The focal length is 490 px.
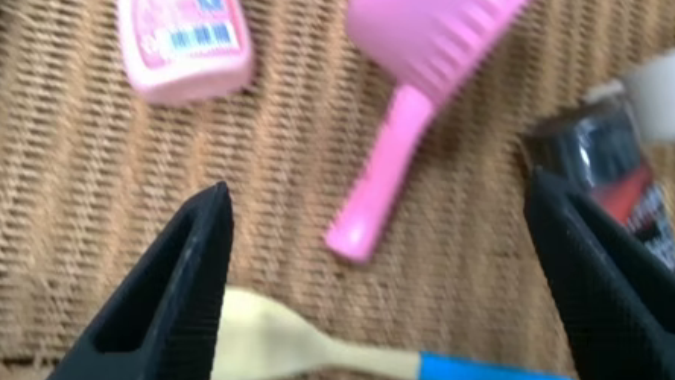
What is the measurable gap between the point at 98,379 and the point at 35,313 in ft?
0.56

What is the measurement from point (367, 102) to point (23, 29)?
0.16m

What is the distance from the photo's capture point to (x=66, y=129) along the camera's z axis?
222 millimetres

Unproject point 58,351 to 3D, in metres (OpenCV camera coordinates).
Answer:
(-0.120, 0.070, 0.207)

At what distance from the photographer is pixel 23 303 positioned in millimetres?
209

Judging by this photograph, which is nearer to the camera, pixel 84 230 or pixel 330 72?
pixel 84 230

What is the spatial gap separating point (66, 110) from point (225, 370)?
0.14 metres

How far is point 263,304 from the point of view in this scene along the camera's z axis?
20.9 cm

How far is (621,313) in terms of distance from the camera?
8.1 centimetres

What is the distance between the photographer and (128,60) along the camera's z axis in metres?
0.20

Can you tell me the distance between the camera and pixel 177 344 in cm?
8.0

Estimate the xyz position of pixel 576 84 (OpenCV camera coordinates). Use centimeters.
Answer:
(12.9, -5.7, 26.6)

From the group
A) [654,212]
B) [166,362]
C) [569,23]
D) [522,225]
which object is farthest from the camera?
[569,23]

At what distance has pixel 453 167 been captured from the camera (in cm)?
24.8

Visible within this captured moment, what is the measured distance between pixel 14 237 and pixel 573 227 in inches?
8.69

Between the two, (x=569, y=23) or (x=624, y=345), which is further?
(x=569, y=23)

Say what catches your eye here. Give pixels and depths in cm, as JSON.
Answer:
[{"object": "pink bottle", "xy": [178, 14], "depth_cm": 20.5}, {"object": "black tube", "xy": [610, 166], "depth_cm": 20.6}, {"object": "blue-handled wooden spoon", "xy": [364, 367], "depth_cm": 20.6}]

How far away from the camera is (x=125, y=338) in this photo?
0.263ft
